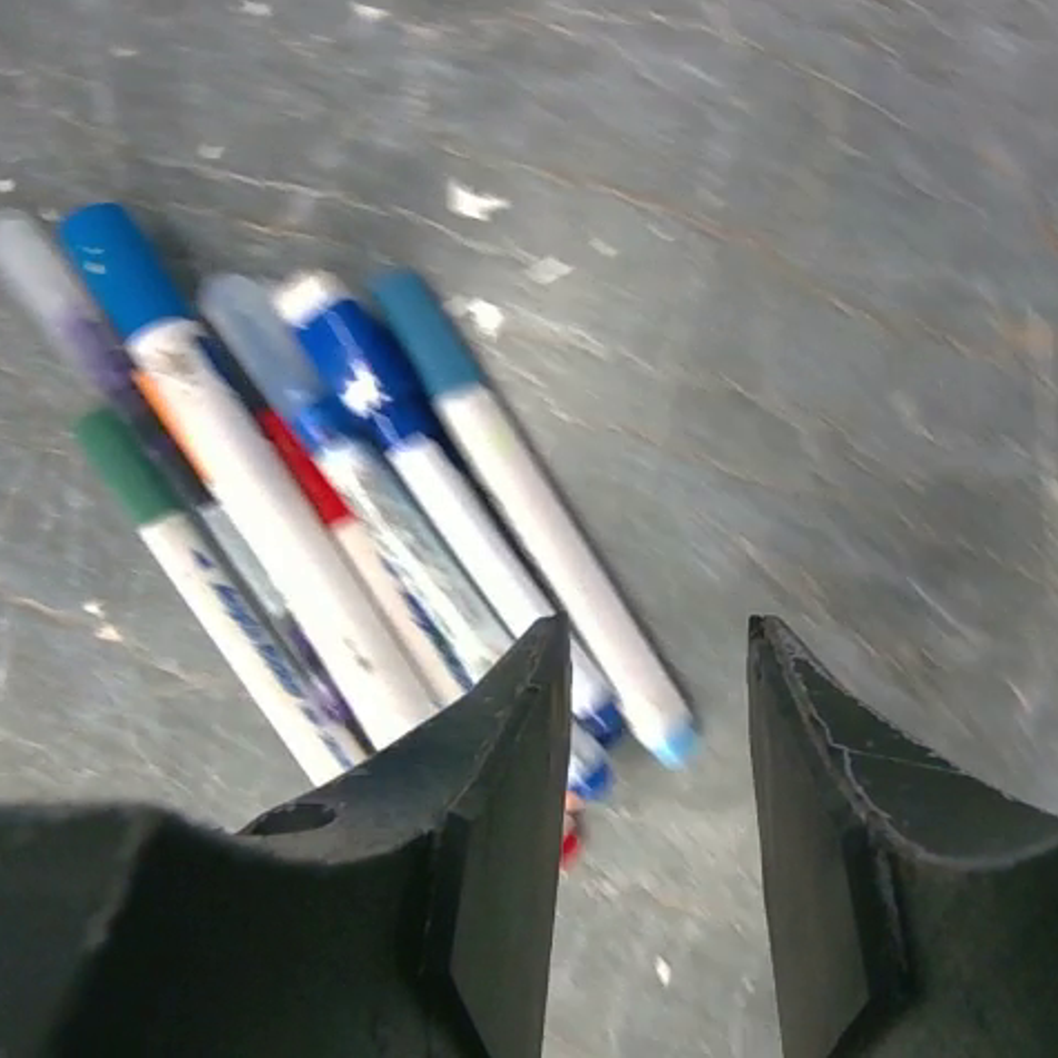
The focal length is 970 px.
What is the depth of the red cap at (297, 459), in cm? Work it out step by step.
Physical size ≈ 2.9 cm
Opposite edges: (265, 410), (339, 521)
Size in pixels = √((339 − 265)² + (521 − 410)²) = 133 px
Depth = focal length × physical size ÷ size in pixels = 970 × 2.9 ÷ 133 = 21.2 cm
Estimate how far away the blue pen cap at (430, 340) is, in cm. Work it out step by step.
Physical size ≈ 3.0 cm
Opposite edges: (390, 271), (458, 388)
Size in pixels = √((458 − 390)² + (388 − 271)²) = 135 px
Depth = focal length × physical size ÷ size in pixels = 970 × 3.0 ÷ 135 = 21.6 cm
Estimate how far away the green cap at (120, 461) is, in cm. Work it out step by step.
Physical size ≈ 3.0 cm
Opposite edges: (87, 415), (161, 518)
Size in pixels = √((161 − 87)² + (518 − 415)²) = 127 px
Depth = focal length × physical size ÷ size in pixels = 970 × 3.0 ÷ 127 = 22.9 cm
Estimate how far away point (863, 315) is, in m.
0.199
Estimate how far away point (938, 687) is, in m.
0.209
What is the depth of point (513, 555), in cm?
20.8
